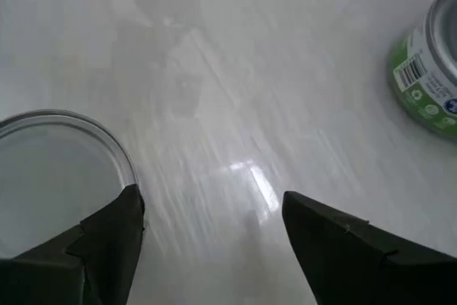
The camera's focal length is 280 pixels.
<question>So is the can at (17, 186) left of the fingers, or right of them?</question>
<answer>Left.</answer>
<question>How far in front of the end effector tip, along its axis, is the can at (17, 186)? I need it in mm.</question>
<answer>Roughly 18 millimeters.</answer>
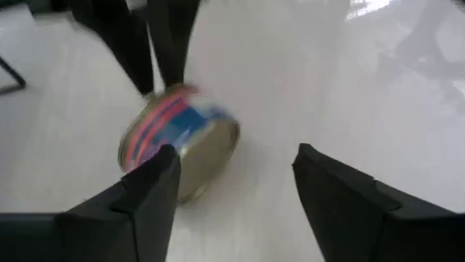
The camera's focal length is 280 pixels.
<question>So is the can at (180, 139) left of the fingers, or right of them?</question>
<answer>Left.</answer>
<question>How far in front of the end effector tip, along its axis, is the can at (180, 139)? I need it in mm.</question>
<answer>Roughly 57 millimeters.</answer>
